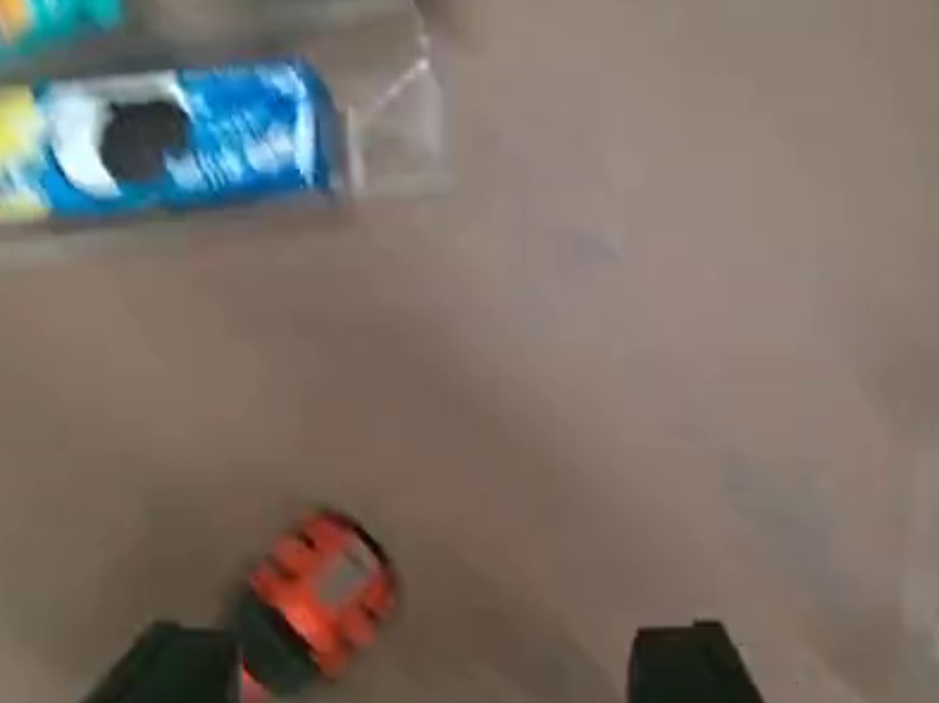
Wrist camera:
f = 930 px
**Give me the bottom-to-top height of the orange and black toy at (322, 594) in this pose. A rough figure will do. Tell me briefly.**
As it sits, the orange and black toy at (322, 594) is 9 centimetres tall.

